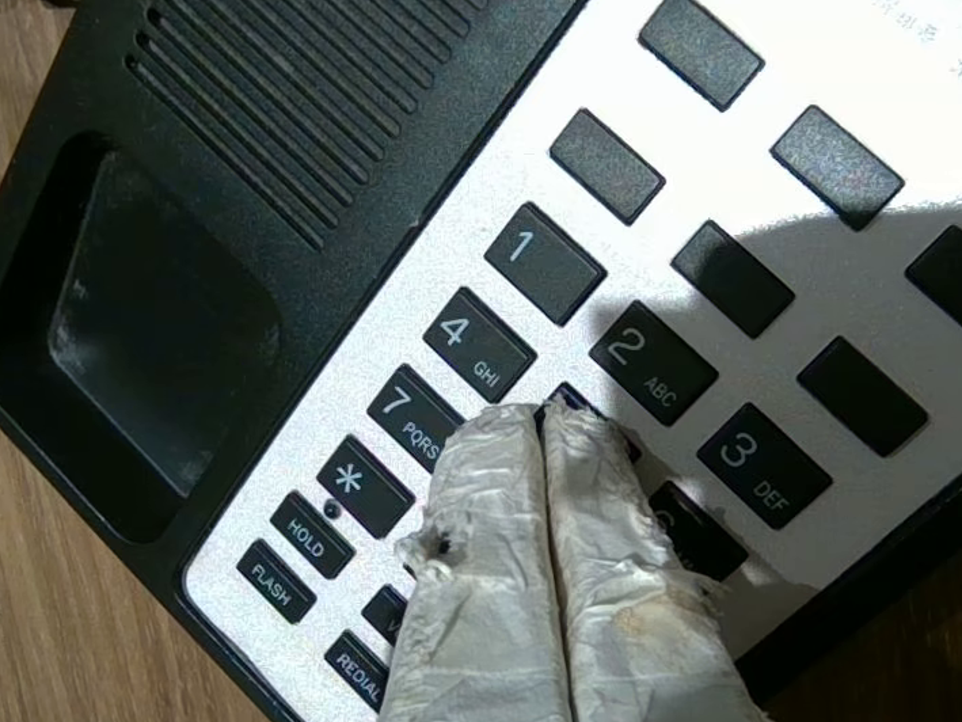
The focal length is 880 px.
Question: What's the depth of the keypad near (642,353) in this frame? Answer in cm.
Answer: 12.1

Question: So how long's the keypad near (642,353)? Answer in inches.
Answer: 0.6

